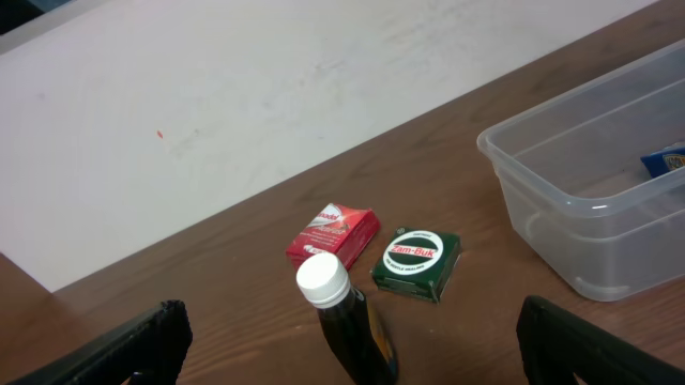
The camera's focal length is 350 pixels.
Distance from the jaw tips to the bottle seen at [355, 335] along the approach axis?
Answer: 8.8 cm.
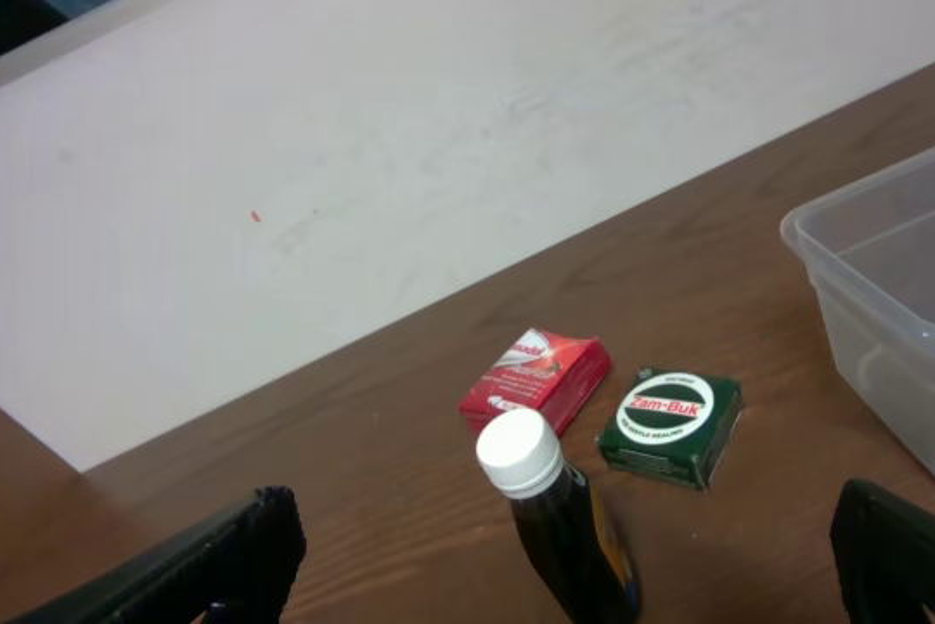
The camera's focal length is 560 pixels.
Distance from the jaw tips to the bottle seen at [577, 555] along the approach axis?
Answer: 8.7 cm.
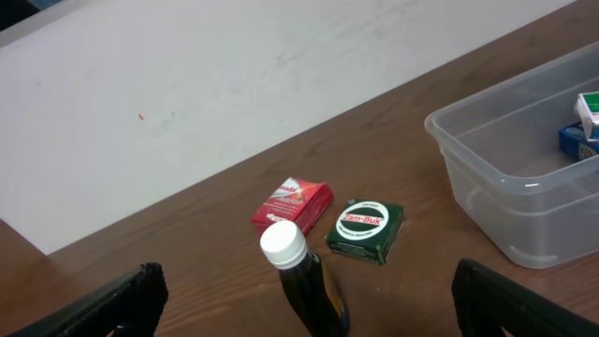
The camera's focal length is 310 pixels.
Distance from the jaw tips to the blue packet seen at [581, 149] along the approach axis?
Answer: 18.9 cm.
